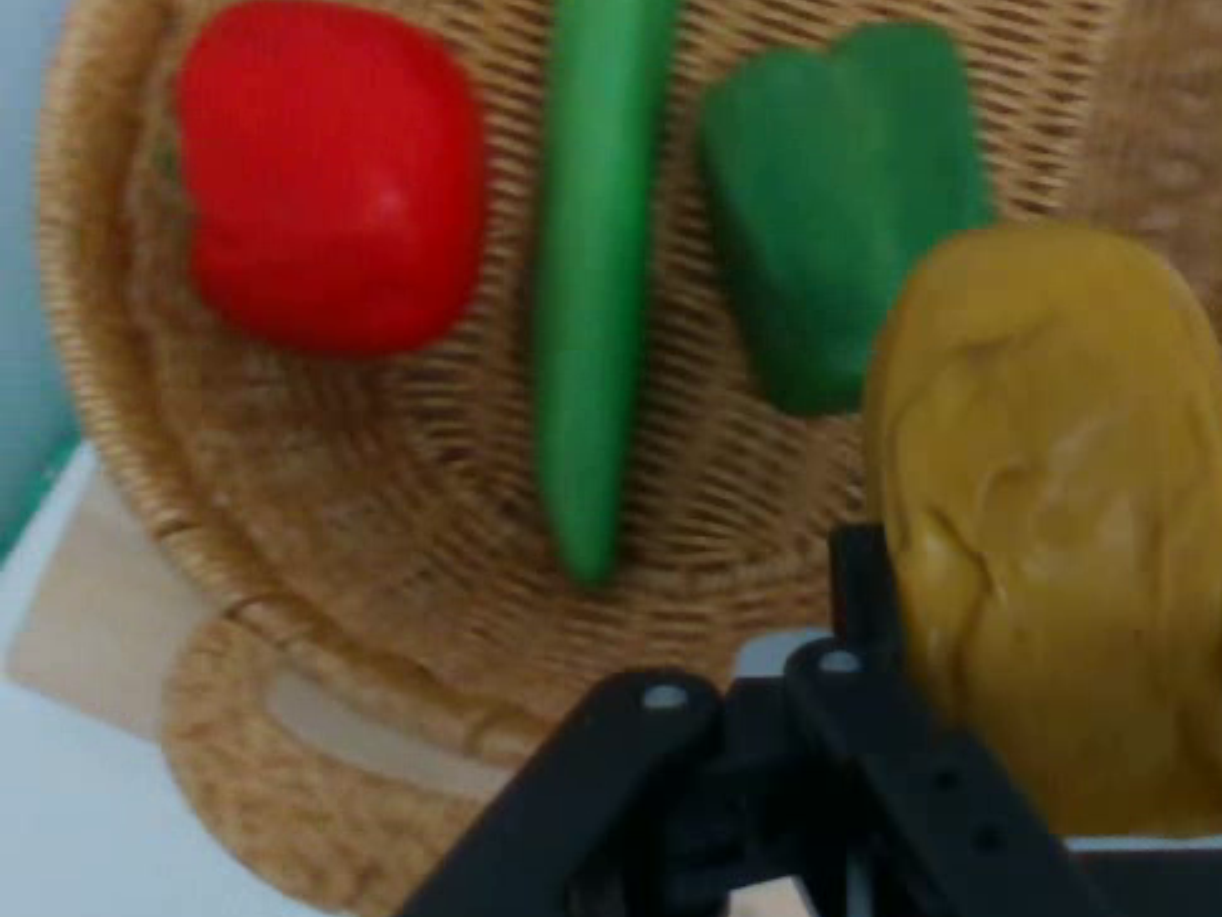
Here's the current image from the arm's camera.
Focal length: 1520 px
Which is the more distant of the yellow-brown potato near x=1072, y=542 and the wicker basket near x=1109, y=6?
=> the wicker basket
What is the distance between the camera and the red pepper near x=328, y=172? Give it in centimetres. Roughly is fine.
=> 33cm
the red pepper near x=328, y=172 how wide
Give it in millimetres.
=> 64mm
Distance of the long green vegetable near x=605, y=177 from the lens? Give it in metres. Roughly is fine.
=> 0.36m
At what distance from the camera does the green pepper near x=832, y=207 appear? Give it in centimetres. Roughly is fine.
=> 32cm
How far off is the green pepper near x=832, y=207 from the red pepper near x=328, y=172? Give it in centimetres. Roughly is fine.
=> 11cm
